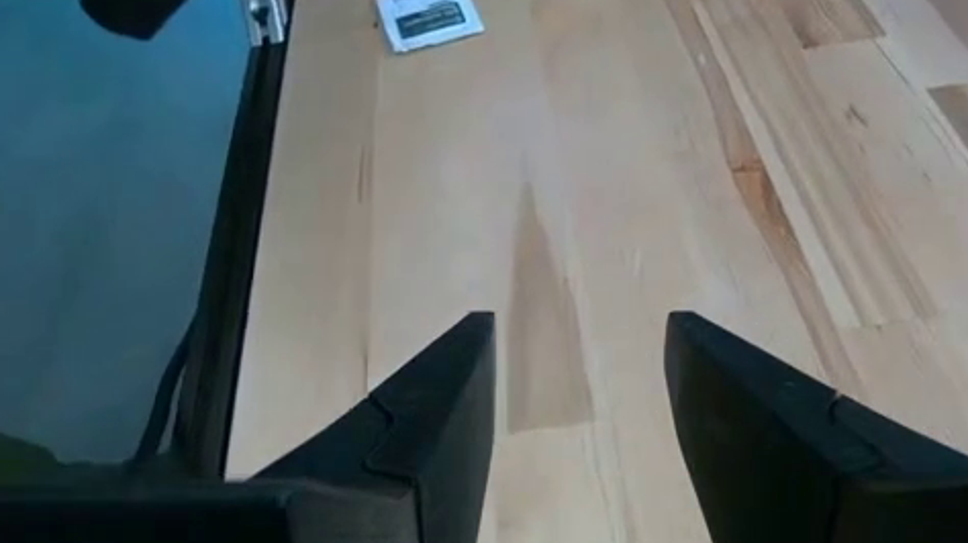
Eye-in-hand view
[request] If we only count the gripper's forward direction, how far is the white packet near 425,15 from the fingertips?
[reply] about 11.6 inches
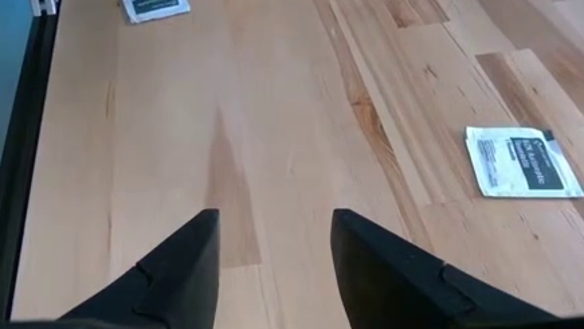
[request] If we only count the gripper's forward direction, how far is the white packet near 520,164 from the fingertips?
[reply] about 5.7 inches
